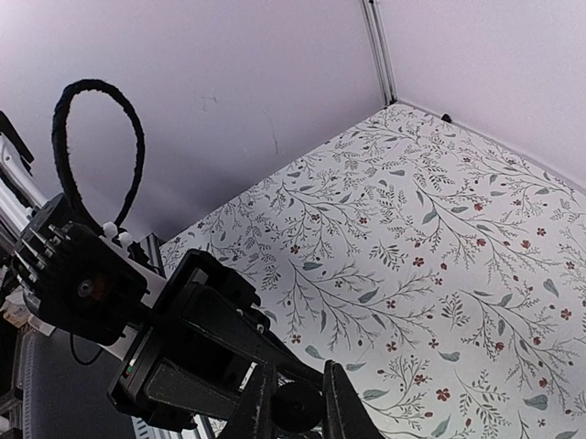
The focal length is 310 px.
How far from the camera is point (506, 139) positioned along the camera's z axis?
0.535m

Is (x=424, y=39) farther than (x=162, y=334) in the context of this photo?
Yes

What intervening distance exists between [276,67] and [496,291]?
0.611m

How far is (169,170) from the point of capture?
657 millimetres

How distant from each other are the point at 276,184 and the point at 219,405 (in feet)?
1.930

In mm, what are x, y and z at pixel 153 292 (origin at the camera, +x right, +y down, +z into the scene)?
(-78, 41, 158)

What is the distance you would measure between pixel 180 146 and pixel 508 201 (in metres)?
0.654

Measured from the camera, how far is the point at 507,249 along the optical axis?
387 millimetres

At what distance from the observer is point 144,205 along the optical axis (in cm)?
66.8

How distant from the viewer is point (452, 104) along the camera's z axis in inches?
24.76

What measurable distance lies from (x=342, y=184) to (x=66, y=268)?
1.832 ft

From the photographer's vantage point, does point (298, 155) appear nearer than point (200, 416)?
No

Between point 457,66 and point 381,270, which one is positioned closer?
point 381,270

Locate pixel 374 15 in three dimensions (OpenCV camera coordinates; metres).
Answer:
(0.200, -0.502, 0.643)

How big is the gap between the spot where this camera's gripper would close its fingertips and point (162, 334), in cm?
7.7

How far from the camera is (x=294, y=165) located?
0.709 metres

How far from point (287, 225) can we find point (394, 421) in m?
0.381

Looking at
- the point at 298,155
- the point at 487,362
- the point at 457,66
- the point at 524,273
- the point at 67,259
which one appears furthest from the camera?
the point at 298,155

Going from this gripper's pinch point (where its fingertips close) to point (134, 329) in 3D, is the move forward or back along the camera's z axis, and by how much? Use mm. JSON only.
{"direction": "forward", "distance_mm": 52}

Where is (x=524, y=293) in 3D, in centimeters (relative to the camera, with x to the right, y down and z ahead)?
(31.2, 10.2, 33.5)

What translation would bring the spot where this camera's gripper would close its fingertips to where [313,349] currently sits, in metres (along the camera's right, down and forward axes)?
(0.025, 0.126, 0.303)

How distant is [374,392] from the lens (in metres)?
0.329

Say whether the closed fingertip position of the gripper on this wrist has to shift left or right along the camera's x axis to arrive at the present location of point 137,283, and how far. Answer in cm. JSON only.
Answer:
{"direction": "left", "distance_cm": 6.4}

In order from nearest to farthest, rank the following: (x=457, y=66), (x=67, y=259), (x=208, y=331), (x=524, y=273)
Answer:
(x=67, y=259) < (x=208, y=331) < (x=524, y=273) < (x=457, y=66)

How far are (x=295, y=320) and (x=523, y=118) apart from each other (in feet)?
1.832

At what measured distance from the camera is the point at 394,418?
0.979 feet

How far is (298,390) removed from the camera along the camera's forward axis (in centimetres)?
7.5
